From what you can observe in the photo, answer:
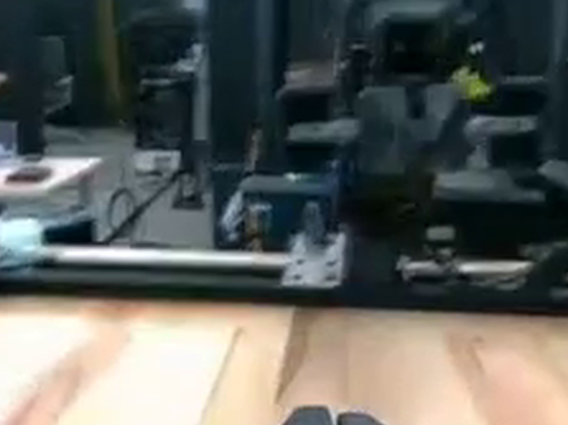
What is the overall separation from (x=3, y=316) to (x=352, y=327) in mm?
316

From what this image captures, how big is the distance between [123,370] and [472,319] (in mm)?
319

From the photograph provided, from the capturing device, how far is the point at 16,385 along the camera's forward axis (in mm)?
593

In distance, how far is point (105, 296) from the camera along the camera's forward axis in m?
0.796

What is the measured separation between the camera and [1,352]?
25.75 inches

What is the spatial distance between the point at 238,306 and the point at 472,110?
0.959 ft

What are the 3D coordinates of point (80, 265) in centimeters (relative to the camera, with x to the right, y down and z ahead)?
(-21.3, 5.7, 85.4)

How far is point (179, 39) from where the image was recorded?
452.5cm

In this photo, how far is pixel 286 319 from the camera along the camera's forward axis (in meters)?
0.738

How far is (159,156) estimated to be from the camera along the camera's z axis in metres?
4.582

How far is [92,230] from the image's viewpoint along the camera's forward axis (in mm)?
1393

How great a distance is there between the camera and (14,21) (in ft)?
14.287

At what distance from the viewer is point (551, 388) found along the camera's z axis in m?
0.601

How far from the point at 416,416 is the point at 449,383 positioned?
6.5 centimetres

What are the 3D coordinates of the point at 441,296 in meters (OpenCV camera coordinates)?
(0.145, 0.079, 0.765)

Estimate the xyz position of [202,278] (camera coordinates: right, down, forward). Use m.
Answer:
(-0.081, 0.066, 0.807)
